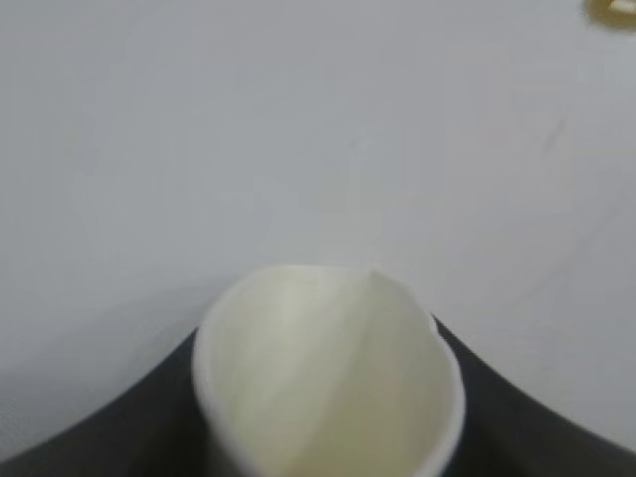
From this vantage point, how far off is the surface at x=381, y=40?
(A) 25.2in
(B) 6.7in
(C) 13.0in
(D) 48.9in
=> (B) 6.7in
Please tell me the depth of the surface at x=509, y=133 as seen from the camera.
(A) 3.5in
(B) 12.7in
(C) 24.2in
(D) 6.6in
=> (D) 6.6in
I'm trying to figure out if the surface at x=339, y=72 or the surface at x=544, y=443 is closer to the camera. Which?
(A) the surface at x=544, y=443
(B) the surface at x=339, y=72
=> (A) the surface at x=544, y=443
What depth does the camera see the surface at x=26, y=32 at?
(A) 1.9in
(B) 6.7in
(C) 3.6in
=> (B) 6.7in
Estimate the distance from the camera to the surface at x=608, y=327.
(A) 6.5in
(B) 9.8in
=> (A) 6.5in
Where along the depth axis is the surface at x=606, y=353, counting from the camera?
(A) 6.5in
(B) 3.7in
=> (A) 6.5in
